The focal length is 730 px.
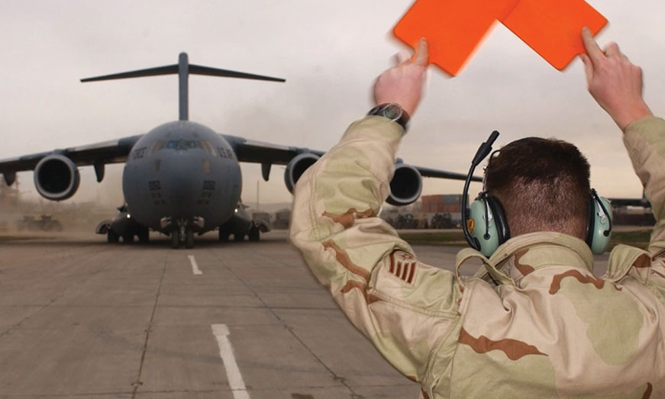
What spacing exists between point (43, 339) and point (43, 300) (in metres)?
3.20

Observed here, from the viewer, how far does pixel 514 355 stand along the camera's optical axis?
1466mm

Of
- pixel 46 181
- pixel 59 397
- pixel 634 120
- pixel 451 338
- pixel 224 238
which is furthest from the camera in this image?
pixel 224 238

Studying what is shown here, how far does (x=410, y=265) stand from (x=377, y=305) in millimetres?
112

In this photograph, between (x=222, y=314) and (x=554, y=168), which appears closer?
(x=554, y=168)

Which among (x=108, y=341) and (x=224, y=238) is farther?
(x=224, y=238)

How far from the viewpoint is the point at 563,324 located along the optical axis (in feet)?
4.82

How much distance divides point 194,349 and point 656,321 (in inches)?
220

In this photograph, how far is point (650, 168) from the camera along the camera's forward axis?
1.77 meters

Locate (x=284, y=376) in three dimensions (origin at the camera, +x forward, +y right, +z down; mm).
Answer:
(5722, -374, 1378)

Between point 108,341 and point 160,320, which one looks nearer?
point 108,341

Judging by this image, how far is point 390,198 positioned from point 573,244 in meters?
24.7

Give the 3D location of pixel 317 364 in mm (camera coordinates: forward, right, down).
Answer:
(6185, -128, 1388)

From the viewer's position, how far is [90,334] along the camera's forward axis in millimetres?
7449

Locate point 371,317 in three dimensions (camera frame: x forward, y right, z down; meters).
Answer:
(1.59, 0.08, 0.26)

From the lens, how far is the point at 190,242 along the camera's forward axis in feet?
78.3

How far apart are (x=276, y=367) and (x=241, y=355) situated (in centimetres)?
54

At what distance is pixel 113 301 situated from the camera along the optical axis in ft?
32.5

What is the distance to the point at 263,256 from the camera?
786 inches

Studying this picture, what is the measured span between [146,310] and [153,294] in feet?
5.25

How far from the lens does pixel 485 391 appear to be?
148 centimetres

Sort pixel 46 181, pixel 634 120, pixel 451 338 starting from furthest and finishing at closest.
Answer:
pixel 46 181, pixel 634 120, pixel 451 338

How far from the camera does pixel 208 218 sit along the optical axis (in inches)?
898
